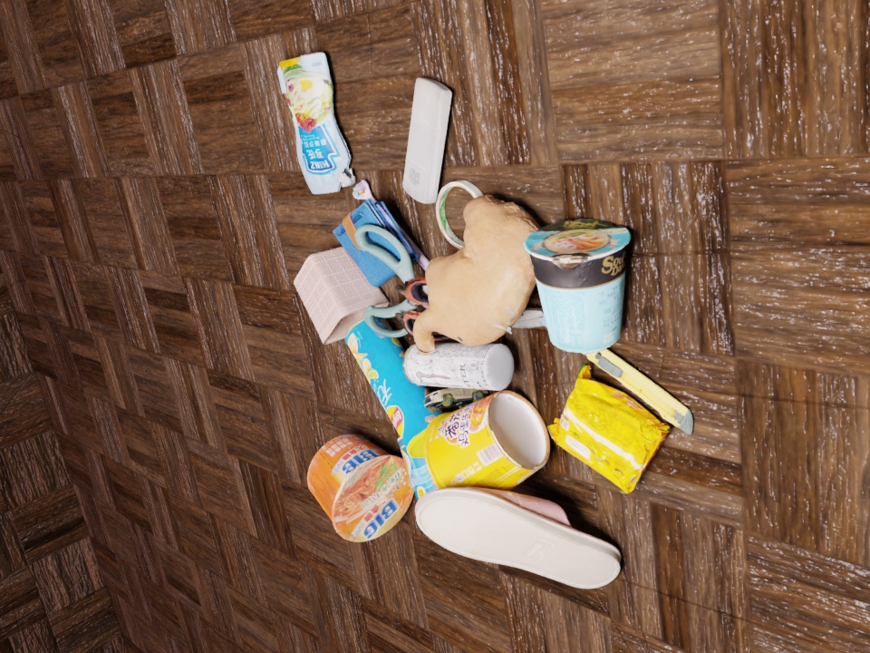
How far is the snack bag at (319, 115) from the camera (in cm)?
117.3
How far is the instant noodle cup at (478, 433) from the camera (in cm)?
105.7
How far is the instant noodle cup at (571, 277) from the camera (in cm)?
89.2
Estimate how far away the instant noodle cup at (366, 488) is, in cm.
131.4
